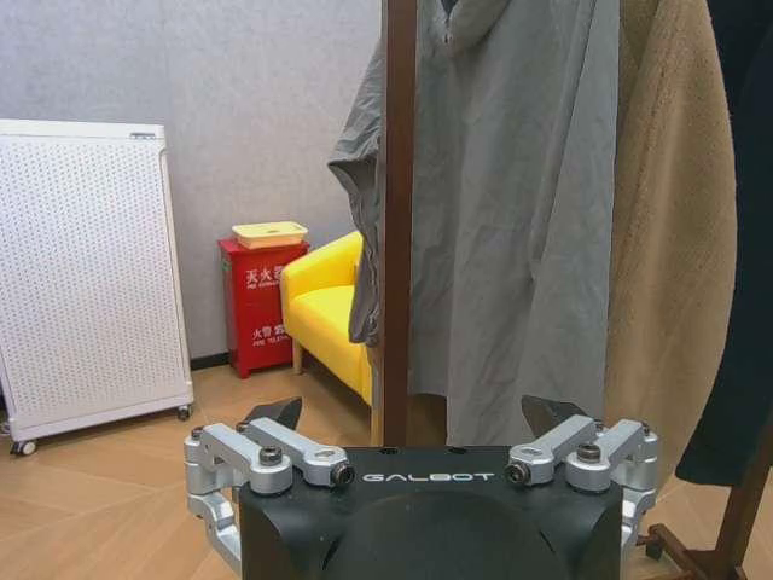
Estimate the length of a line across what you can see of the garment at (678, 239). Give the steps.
Actual size ≈ 10.1 cm
Edge pixels: (613, 237), (735, 242)
Apparent size = √((735 − 613)² + (242 − 237)²) = 122 px
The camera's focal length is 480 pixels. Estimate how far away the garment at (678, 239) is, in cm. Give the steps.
Distance from the camera = focal length × actual size / apparent size = 480 × 10.1 / 122 = 39.7 cm
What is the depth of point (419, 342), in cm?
64.7
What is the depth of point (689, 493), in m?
1.439
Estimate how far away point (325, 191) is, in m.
2.289
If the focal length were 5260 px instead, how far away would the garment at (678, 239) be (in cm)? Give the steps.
Distance from the camera = focal length × actual size / apparent size = 5260 × 10.1 / 122 = 435.5 cm
